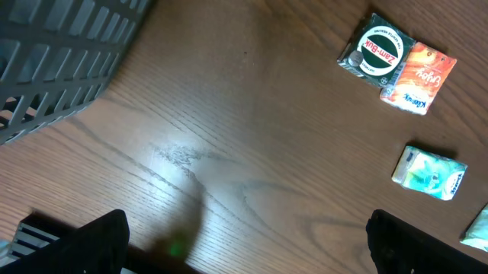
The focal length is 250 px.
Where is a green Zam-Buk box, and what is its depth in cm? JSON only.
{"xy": [378, 46], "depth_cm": 28.7}
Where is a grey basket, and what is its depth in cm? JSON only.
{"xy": [66, 37], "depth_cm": 16.7}
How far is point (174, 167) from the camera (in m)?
0.34
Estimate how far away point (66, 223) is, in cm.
35.1
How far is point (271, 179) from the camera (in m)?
0.34
